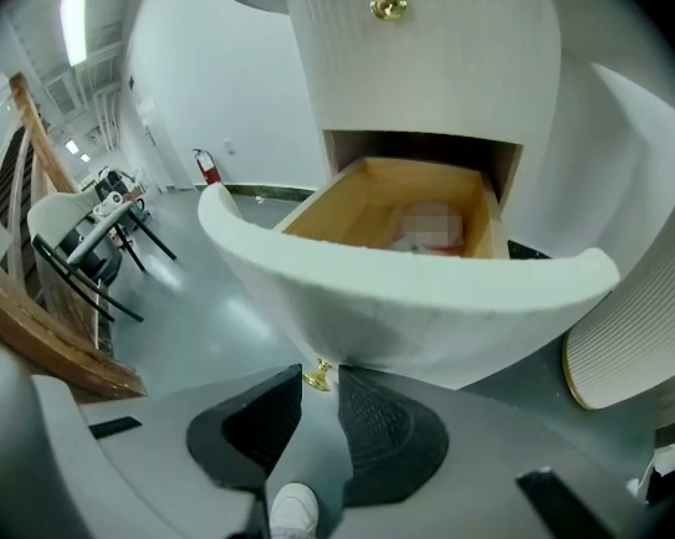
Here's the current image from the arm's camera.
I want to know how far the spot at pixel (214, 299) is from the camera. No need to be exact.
66 cm
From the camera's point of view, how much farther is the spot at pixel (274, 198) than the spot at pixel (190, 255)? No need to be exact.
27 cm
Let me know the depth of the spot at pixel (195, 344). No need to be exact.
53 cm
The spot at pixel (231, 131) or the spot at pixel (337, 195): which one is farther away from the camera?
the spot at pixel (231, 131)
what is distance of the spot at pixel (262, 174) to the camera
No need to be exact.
109 cm
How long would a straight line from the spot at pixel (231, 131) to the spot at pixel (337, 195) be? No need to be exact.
120 cm
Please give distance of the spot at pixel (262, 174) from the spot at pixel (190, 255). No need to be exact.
67 cm
